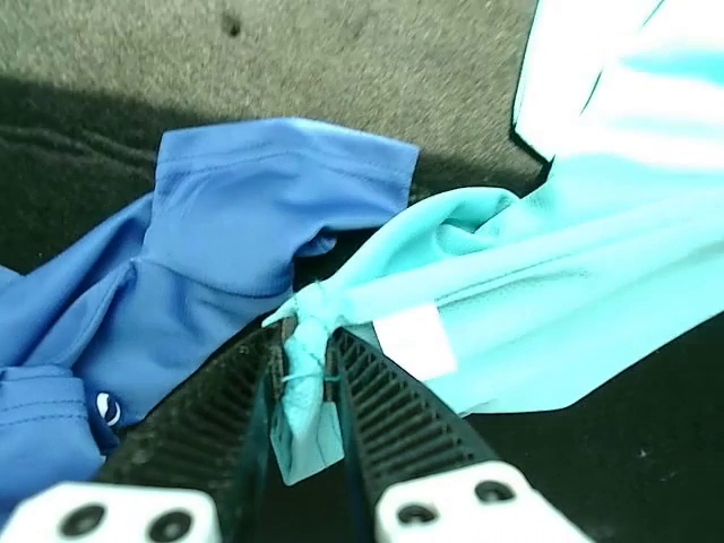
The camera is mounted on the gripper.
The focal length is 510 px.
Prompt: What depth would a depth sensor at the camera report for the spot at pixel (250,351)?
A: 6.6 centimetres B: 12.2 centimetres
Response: B

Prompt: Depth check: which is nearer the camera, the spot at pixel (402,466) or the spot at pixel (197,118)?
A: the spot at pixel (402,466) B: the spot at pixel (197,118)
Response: A

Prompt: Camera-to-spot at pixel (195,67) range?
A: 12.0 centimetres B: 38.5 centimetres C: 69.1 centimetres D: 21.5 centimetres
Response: D

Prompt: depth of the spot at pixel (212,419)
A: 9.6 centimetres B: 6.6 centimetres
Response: A

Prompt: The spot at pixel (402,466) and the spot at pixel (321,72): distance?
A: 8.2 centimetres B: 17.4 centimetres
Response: B

